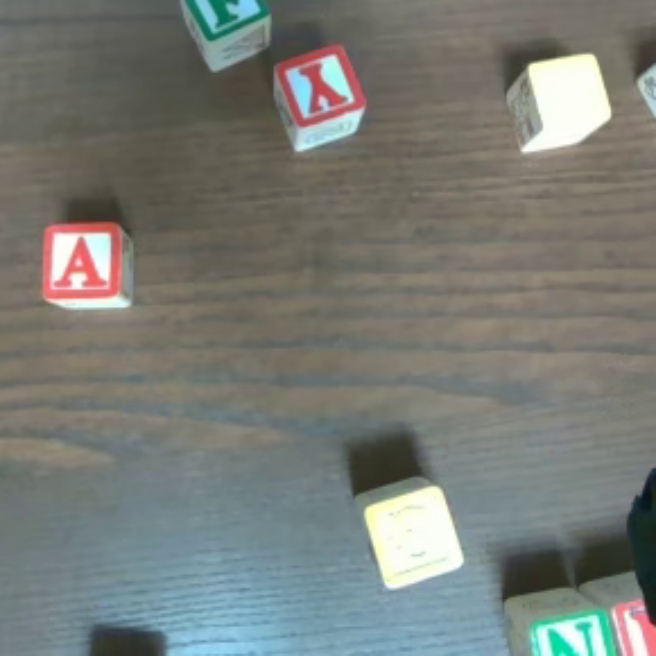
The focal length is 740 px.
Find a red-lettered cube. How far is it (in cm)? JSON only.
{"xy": [89, 259], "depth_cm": 28.7}
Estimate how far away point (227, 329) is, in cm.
31.4
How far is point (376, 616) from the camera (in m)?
0.294
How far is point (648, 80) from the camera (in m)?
0.325
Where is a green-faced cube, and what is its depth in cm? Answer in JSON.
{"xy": [225, 3], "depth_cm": 30.8}
